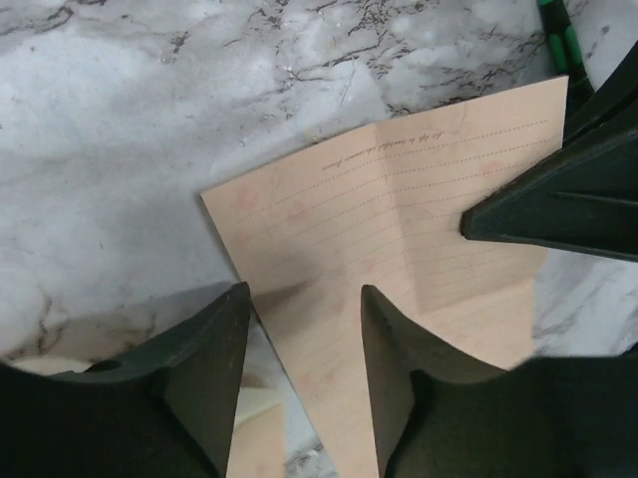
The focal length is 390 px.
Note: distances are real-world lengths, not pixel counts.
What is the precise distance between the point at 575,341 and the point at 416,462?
0.305 meters

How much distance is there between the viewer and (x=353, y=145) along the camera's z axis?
162 mm

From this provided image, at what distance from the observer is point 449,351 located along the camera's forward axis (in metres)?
0.083

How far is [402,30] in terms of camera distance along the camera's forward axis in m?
0.165

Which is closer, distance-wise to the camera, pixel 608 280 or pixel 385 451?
pixel 385 451

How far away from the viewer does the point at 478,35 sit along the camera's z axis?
18.7 cm

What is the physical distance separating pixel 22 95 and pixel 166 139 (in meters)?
0.039

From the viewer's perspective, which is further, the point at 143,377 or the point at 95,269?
the point at 95,269

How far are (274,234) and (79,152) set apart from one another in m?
0.071

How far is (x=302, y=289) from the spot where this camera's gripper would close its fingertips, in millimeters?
18

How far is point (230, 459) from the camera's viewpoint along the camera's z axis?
17.0 centimetres

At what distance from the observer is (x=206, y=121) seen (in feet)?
0.442

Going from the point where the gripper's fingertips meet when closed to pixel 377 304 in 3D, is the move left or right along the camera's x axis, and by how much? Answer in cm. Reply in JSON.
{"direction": "right", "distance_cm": 2.3}

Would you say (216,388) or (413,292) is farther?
(413,292)

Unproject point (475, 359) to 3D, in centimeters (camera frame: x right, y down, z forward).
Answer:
(3.0, 2.3, 7.8)

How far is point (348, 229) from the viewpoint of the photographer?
17.0 cm

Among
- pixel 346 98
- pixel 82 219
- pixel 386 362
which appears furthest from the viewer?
pixel 346 98

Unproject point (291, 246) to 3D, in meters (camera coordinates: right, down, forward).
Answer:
(-0.013, 0.001, 0.160)

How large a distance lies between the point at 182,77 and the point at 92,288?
0.249 feet

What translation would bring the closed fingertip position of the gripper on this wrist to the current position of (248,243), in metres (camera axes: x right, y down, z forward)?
(-0.022, -0.019, 0.001)

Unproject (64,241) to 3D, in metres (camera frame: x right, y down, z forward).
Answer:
(-0.081, -0.001, 0.122)

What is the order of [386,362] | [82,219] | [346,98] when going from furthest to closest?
[346,98], [82,219], [386,362]

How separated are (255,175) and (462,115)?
0.083 meters

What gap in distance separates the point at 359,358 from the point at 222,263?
8.6 centimetres

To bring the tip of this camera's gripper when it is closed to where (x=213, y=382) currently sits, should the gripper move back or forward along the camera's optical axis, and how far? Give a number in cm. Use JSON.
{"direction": "back", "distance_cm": 5.1}

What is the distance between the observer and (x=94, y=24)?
113 millimetres

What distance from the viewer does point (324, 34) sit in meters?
0.149
